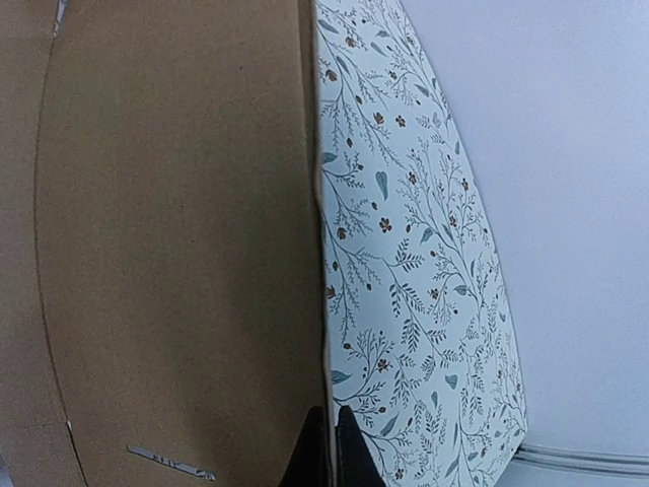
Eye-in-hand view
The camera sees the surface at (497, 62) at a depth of 15.9 inches.
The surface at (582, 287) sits 16.0 inches from the camera.
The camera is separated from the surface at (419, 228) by 15.3 inches.
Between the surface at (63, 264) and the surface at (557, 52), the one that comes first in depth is the surface at (63, 264).
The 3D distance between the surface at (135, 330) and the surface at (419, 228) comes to 12.3 inches.
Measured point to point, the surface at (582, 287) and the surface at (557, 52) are 13.0 inches apart.
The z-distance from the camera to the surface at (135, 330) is 6.8 inches.
